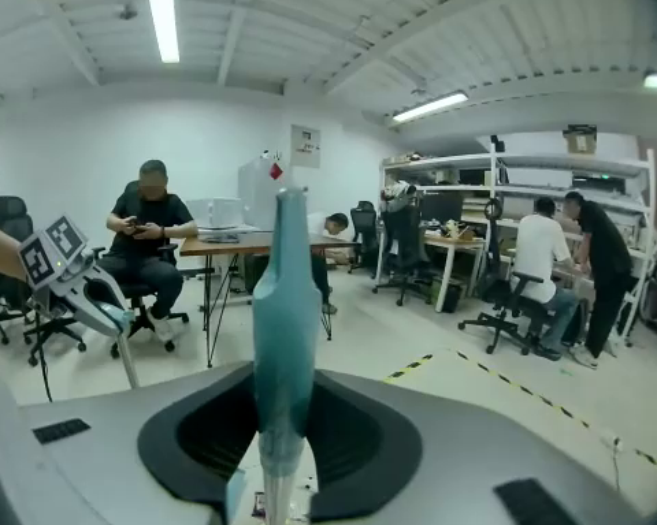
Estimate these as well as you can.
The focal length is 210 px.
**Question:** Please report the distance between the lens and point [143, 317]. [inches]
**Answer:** ~41.5 in

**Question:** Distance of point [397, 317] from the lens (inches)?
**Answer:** ~77.0 in

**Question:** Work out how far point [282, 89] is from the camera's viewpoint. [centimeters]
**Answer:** ~244.8 cm

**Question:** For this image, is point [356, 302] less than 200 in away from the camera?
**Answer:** yep

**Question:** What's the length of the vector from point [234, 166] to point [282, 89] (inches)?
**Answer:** ~56.3 in

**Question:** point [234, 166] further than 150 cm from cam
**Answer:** yep

